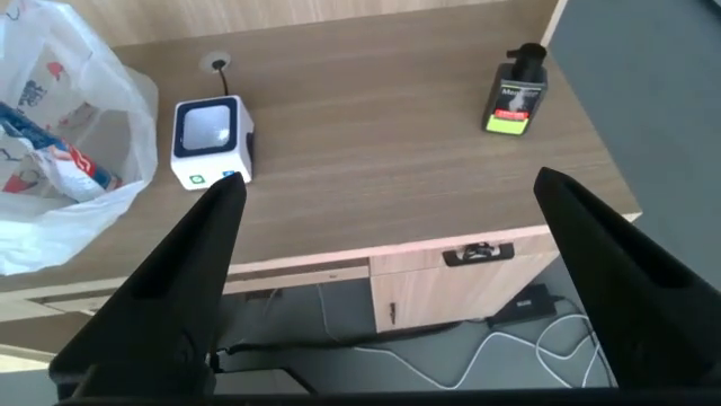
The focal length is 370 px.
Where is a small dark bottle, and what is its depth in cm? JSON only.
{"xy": [519, 88], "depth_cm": 47.1}
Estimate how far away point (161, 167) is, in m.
0.549
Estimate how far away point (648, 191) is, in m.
1.336
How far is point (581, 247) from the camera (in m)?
0.097
